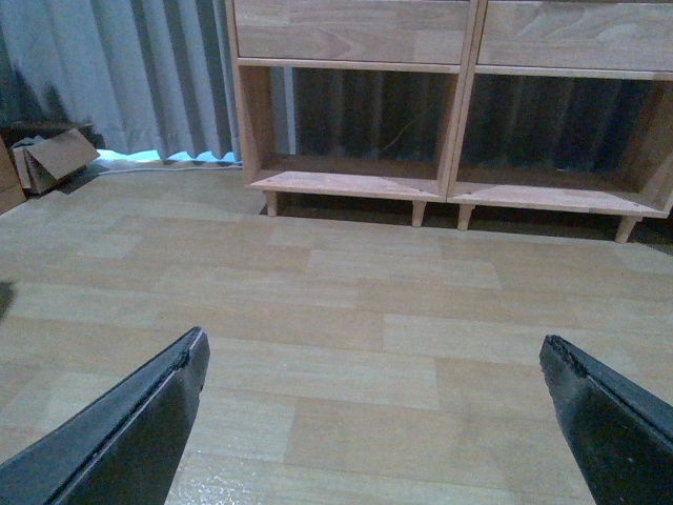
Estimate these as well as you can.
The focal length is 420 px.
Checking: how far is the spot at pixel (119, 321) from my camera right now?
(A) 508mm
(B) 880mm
(B) 880mm
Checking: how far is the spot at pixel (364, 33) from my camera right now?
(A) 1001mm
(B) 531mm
(A) 1001mm
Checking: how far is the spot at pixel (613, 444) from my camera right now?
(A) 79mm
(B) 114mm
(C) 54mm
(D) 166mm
(A) 79mm
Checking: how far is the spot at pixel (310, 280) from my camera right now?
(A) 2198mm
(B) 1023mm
(B) 1023mm
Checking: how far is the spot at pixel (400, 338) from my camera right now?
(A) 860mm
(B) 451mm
(A) 860mm
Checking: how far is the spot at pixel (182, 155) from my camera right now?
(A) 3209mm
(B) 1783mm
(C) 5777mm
(B) 1783mm
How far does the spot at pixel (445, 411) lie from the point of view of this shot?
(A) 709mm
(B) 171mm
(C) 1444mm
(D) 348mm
(A) 709mm
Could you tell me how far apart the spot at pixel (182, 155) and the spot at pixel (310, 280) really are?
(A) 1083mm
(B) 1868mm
(A) 1083mm
